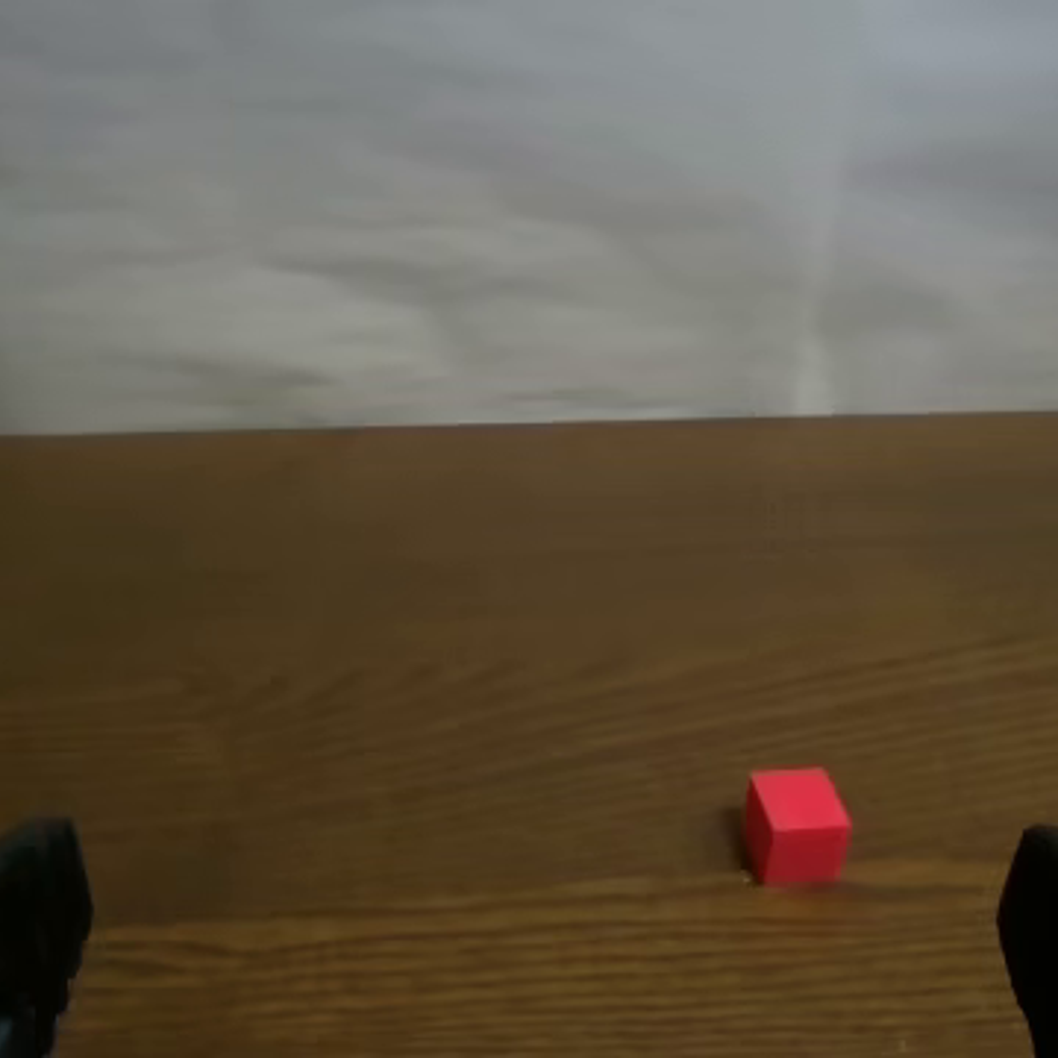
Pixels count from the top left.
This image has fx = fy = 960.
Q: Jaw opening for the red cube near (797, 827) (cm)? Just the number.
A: 3.4
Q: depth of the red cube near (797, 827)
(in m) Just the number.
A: 0.303
